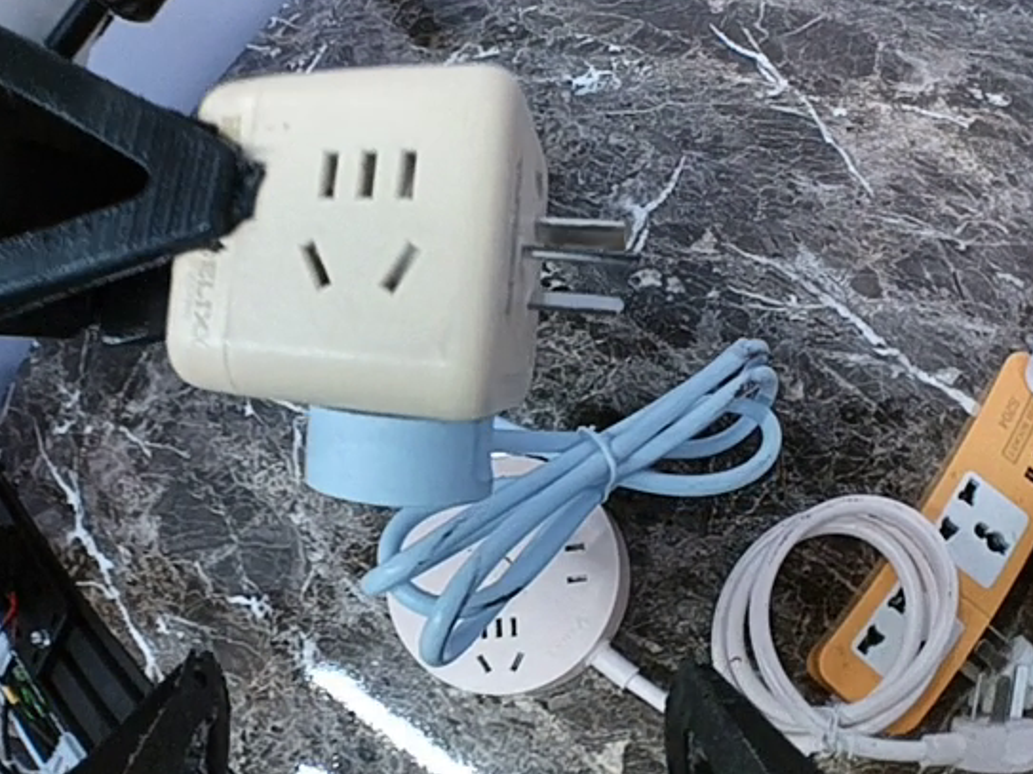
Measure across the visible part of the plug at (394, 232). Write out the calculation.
Actual size ≈ 7.1 cm
Edge pixels: (394, 67), (394, 504)
Apparent size = 504 - 67 = 437 px
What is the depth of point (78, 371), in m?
0.470
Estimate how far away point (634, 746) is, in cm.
23.0
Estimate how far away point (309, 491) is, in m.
0.338
